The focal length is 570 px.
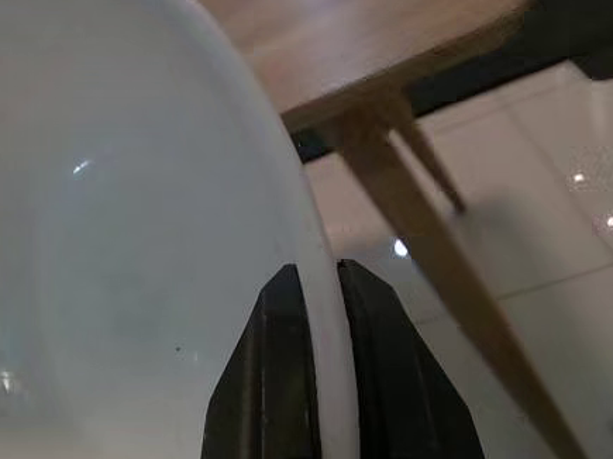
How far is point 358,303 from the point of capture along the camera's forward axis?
0.277ft

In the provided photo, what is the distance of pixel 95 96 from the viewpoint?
0.392ft

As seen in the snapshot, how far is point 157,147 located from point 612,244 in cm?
112.8

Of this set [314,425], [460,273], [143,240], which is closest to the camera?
[314,425]

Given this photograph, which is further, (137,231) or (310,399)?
(137,231)

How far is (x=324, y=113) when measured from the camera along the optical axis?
12.74 inches

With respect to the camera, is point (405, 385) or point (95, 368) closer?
point (405, 385)

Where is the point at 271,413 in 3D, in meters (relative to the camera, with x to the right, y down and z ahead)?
(-0.004, 0.021, 0.066)

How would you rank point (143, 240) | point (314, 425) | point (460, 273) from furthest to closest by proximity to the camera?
point (460, 273) > point (143, 240) > point (314, 425)

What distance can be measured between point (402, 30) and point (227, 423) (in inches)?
12.23

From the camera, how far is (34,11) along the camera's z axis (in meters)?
0.109

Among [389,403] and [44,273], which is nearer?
[389,403]

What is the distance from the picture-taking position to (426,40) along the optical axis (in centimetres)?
31.7

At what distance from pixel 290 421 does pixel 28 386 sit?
0.108 metres

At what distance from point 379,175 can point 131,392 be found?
379 mm

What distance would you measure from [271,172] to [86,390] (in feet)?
0.306

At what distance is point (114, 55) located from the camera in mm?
108

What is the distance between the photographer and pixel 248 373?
71 millimetres

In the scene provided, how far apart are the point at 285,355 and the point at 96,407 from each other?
87 mm

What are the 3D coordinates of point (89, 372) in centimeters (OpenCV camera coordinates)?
(-5.4, 3.5, 13.9)

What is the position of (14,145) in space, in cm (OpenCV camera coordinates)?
(-7.2, -2.1, 13.6)

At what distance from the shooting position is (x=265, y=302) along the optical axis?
3.01 inches

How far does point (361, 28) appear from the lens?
0.363 metres
